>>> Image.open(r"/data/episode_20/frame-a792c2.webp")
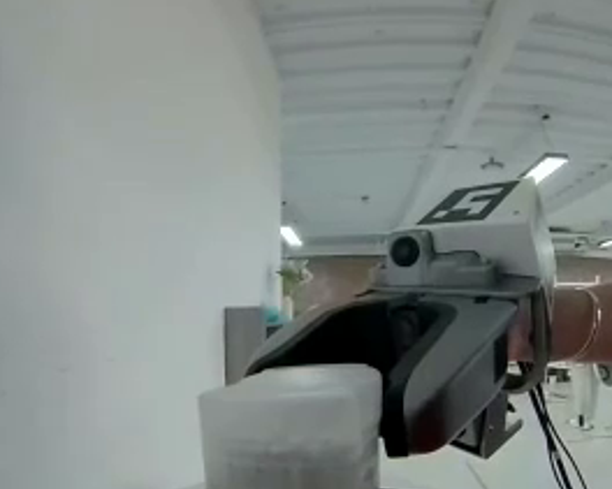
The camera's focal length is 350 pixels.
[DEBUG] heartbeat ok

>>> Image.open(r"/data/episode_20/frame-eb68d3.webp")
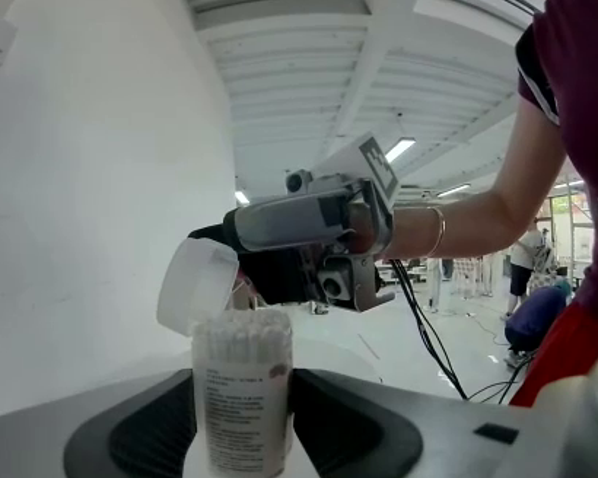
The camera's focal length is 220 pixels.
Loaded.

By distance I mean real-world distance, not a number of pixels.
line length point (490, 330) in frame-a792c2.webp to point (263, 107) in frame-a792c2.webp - 185 centimeters
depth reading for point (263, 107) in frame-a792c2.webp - 179 centimeters
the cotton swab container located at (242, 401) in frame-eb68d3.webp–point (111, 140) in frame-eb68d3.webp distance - 63 centimeters
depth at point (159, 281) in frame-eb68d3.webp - 59 centimeters
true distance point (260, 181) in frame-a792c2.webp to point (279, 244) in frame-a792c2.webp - 47 centimeters
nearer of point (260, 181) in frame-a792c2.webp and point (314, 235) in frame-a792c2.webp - point (260, 181) in frame-a792c2.webp
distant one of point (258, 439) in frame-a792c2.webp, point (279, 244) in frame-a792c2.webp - point (279, 244) in frame-a792c2.webp
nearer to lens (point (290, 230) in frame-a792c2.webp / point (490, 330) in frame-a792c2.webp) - point (490, 330) in frame-a792c2.webp
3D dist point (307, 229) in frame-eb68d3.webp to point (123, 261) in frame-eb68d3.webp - 53 centimeters
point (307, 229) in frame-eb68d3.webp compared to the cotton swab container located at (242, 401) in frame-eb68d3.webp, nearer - the cotton swab container located at (242, 401) in frame-eb68d3.webp
